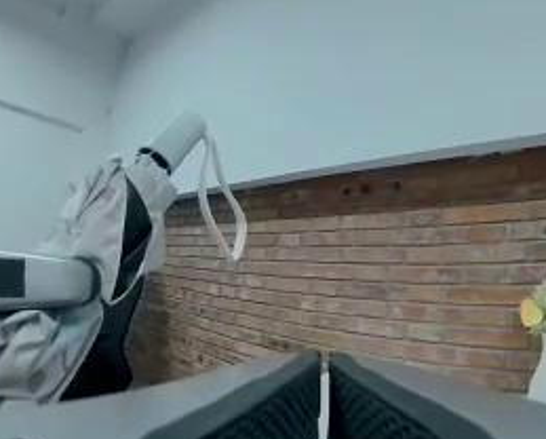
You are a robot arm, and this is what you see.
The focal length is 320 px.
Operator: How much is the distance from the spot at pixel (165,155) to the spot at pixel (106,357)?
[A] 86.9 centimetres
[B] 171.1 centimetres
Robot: B
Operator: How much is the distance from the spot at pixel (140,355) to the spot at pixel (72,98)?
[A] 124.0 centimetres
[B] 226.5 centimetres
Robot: B
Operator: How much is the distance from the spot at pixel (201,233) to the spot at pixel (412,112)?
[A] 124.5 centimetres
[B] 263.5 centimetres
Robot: A
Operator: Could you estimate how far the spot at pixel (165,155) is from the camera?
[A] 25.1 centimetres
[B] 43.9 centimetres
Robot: A
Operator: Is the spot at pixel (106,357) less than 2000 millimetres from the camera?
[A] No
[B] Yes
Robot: B
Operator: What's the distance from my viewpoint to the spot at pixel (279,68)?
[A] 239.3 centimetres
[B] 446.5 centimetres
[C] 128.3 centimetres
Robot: C
